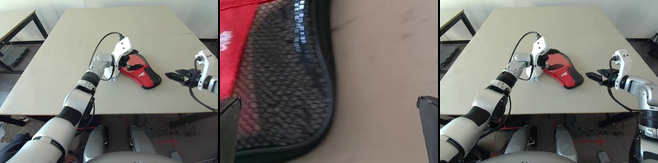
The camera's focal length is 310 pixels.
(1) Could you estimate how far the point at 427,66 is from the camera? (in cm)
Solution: 19.9 centimetres
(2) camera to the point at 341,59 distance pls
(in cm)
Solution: 21.2 centimetres
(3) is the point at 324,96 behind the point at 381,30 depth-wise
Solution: no
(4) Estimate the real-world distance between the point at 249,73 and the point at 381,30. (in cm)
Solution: 9.5 centimetres
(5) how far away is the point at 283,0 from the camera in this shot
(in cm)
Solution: 20.9 centimetres
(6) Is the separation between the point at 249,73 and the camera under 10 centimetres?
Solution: no
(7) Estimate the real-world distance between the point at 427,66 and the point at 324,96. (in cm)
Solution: 6.8 centimetres
